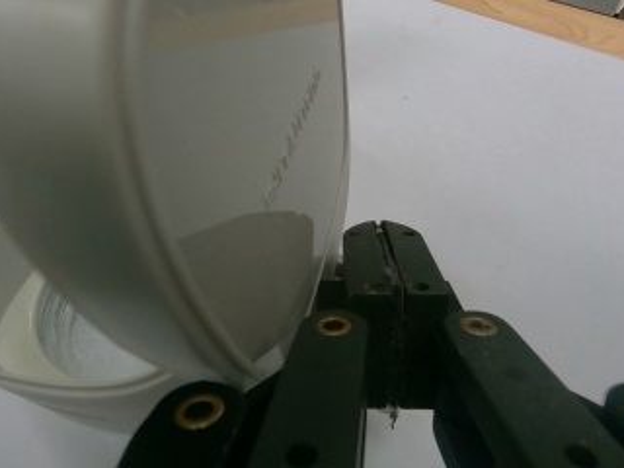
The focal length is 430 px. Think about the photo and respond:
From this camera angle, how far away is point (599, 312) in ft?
0.600

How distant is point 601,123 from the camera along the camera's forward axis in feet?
0.839

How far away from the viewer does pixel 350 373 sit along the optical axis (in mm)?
60

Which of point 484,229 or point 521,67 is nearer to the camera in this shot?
point 484,229

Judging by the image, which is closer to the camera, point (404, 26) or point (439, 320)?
point (439, 320)

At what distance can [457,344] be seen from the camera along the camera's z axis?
6.5 centimetres

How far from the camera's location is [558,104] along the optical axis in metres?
0.272

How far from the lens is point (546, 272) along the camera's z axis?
7.84 inches

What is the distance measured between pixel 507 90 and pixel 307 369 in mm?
291

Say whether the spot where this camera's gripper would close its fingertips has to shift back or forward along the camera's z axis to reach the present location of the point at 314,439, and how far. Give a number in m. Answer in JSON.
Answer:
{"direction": "back", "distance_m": 0.062}

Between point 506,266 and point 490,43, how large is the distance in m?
0.212

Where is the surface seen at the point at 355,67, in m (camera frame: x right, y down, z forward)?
(0.034, -0.130, 0.328)

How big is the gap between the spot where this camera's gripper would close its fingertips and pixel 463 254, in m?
0.118

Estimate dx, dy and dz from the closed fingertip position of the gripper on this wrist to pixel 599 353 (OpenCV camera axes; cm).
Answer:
(10.6, 4.5, 6.1)

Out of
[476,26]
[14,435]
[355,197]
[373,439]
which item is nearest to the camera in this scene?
[373,439]

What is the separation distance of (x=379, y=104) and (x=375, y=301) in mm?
243

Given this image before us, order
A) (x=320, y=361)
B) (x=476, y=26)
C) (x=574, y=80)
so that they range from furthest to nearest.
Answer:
1. (x=476, y=26)
2. (x=574, y=80)
3. (x=320, y=361)

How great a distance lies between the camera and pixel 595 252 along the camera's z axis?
0.202m

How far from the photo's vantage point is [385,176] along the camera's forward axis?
0.254m

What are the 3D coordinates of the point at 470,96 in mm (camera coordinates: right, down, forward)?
(111, -96, 289)

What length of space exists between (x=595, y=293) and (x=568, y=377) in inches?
1.80

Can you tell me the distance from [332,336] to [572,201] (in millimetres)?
210

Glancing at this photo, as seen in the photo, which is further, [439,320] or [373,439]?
[373,439]

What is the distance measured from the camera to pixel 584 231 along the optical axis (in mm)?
210

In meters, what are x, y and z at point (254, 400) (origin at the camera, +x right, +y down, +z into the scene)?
(-0.008, 0.024, 0.061)

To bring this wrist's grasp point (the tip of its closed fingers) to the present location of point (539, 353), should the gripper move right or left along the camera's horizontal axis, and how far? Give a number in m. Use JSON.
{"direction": "right", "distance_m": 0.081}
